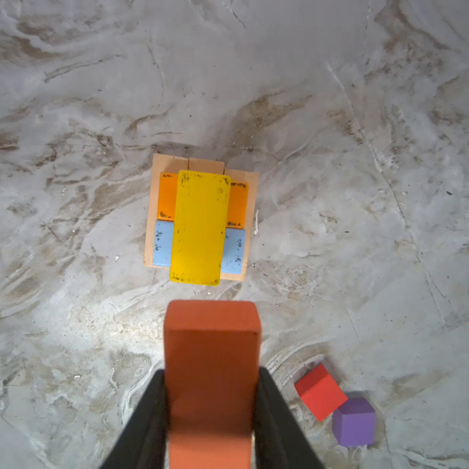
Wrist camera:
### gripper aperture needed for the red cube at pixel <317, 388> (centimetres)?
3.0 centimetres

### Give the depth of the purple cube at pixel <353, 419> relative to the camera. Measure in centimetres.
22.3 centimetres

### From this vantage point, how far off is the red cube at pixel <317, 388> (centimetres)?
21.6 centimetres

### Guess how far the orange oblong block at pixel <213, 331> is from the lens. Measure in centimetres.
7.8 centimetres

